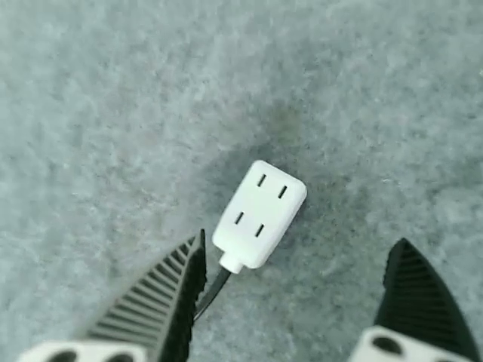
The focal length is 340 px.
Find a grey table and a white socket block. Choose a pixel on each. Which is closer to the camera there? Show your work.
Grey table: at (90, 90), depth: about 23.3 cm
White socket block: at (259, 214), depth: about 16.7 cm
Comparison: 16.7 < 23.3
Closer: white socket block
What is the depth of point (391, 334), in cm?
7.3
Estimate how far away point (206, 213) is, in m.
0.194
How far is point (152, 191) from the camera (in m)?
0.204
